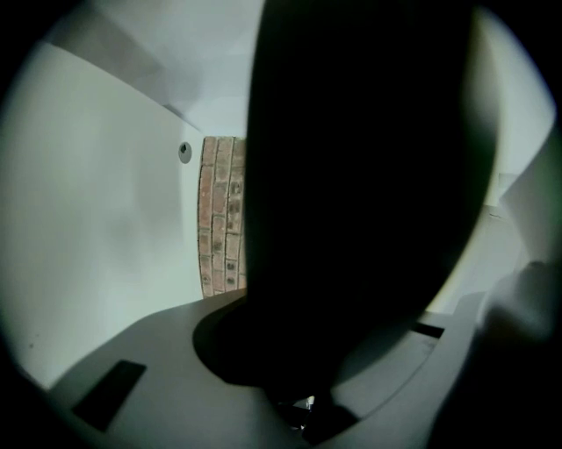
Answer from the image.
farther object (the spot at pixel (x=186, y=132) | the spot at pixel (x=199, y=165))	The spot at pixel (x=199, y=165)
depth of the spot at pixel (x=233, y=183)	51.8 centimeters
camera-to-spot at pixel (x=224, y=236) distance	57.2 centimeters
measured depth of the spot at pixel (x=229, y=127)	40.7 centimeters
the spot at pixel (x=201, y=280) z-depth	62.7 centimeters
